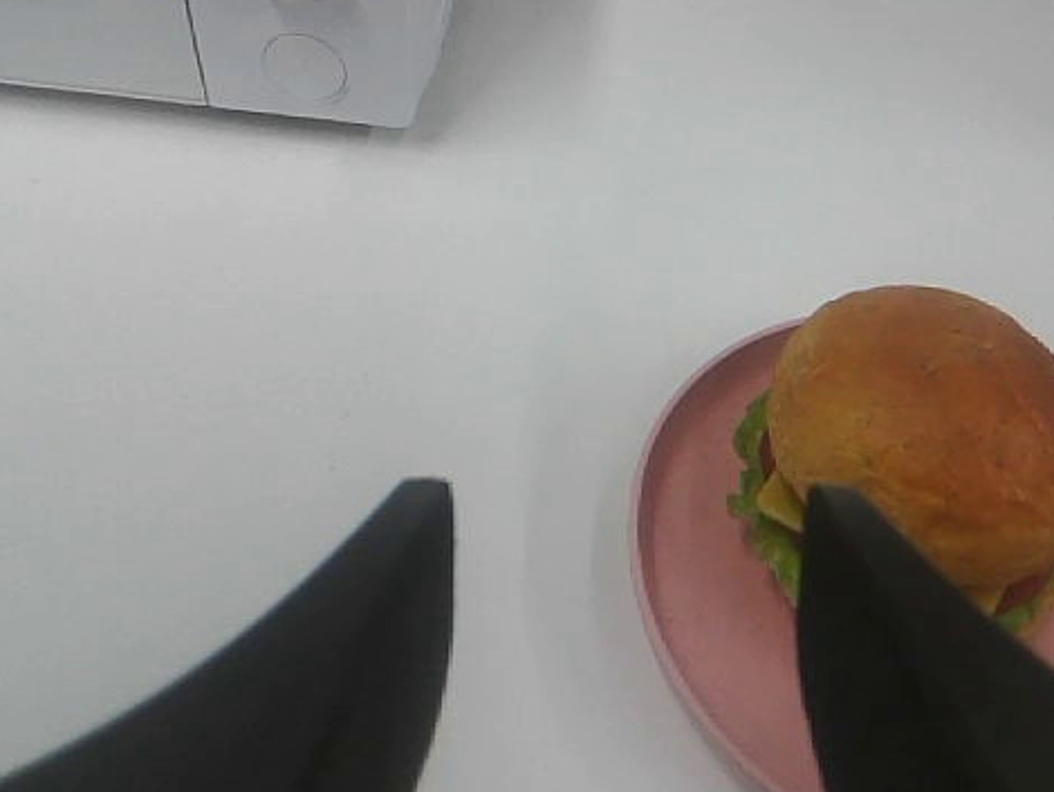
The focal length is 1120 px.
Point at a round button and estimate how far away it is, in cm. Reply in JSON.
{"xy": [306, 68], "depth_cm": 49.0}
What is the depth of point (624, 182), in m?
0.521
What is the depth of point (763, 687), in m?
0.348
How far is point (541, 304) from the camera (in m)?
0.467
